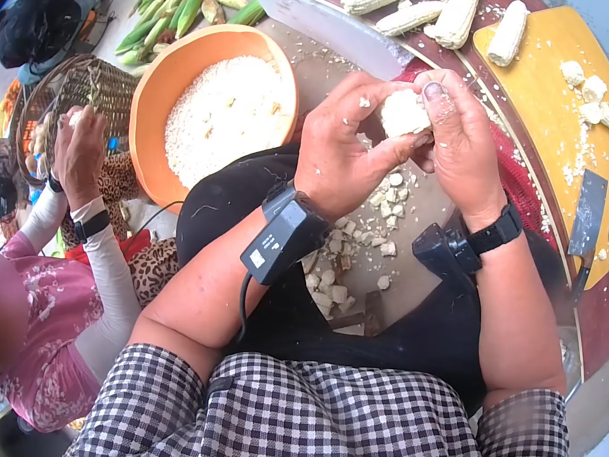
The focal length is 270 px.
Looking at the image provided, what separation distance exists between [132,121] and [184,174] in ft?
0.808

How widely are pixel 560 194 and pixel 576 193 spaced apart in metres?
0.050

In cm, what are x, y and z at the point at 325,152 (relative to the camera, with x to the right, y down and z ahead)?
(1.4, -5.3, 18.4)

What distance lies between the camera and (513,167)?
379mm

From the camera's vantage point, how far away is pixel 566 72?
0.908 feet

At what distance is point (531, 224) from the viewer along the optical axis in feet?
1.333

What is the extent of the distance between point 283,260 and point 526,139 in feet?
1.598

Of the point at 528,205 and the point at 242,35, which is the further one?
the point at 242,35

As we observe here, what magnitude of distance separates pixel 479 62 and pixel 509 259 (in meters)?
0.404

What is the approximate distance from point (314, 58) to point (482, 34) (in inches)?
19.30

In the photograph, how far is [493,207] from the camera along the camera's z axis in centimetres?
17.6

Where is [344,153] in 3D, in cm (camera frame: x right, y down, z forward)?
(2.7, -5.3, 18.5)

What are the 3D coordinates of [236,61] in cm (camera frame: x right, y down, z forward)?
(-22.0, -49.6, 68.5)

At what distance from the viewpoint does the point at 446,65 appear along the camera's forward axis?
0.373 metres

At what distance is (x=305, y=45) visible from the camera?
0.691 metres

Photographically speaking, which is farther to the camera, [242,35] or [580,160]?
[242,35]

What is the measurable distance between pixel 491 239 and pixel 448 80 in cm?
13.5

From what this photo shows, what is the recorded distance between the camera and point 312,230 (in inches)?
7.09

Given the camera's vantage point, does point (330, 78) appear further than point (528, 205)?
Yes

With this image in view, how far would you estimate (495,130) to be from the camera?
0.381m

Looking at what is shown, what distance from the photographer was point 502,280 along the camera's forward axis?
0.186 metres
